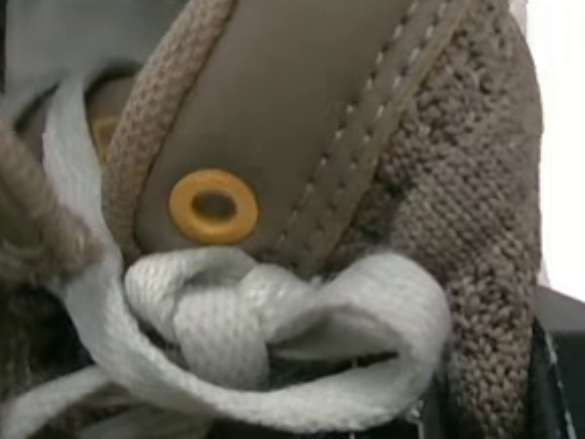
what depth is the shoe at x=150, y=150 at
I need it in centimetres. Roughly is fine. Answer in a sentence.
The camera is separated from the shoe at x=150, y=150 by 7 centimetres.
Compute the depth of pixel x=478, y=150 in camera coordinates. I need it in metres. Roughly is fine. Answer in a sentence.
Seen from the camera, pixel x=478, y=150 lies at a depth of 0.07 metres.
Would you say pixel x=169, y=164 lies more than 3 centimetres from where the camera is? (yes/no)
Yes.
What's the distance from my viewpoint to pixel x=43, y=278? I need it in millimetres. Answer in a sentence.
The depth of pixel x=43, y=278 is 77 millimetres.
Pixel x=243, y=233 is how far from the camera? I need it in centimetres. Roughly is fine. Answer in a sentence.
Seen from the camera, pixel x=243, y=233 lies at a depth of 8 centimetres.
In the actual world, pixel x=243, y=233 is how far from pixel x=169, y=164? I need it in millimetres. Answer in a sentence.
The distance from pixel x=243, y=233 to pixel x=169, y=164 is 9 millimetres.
